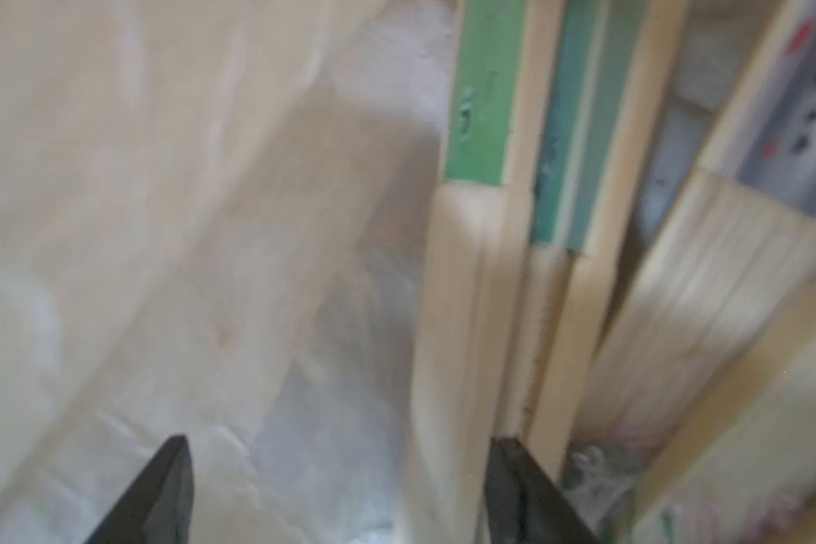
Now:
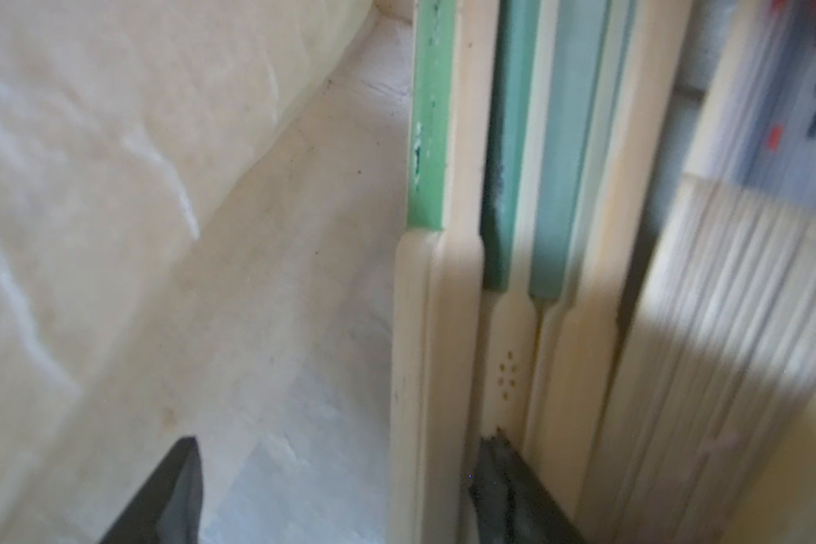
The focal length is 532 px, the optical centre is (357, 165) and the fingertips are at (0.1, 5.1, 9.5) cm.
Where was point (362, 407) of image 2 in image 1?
[376, 333]
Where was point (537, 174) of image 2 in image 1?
[583, 148]
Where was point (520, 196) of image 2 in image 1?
[569, 165]
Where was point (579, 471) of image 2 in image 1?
[579, 382]
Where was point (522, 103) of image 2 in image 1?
[577, 86]
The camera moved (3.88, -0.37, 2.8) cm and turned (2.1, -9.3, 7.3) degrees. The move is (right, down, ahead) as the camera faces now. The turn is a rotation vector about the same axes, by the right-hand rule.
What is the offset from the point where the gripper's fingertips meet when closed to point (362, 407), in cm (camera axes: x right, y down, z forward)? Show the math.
Same point in image 1: (376, 333)
Lens distortion: small
With the camera's turn undone = (376, 333) rotated by (-2.1, 9.3, -7.3) degrees = (488, 349)
Parallax in x = 488 - 362 = 126 px
Pixels from centre = 488 - 357 = 131 px
Depth = (focal length * move right - pixels from centre * move ahead) / parallax = (532 * 3.88 - 131 * 2.8) / 126 = (2064.16 - 366.8) / 126 = 1697.36 / 126 = 13.5 cm
Right of the camera ~ 0.1 cm
Down from the camera ~ 5.7 cm
From the fingertips = (right, down, depth) - fingertips = (0.1, 5.7, 13.5) - (0.1, 5.1, 9.5) = (0.0, 0.6, 4.0) cm
Is that point where the fingertips would close? no
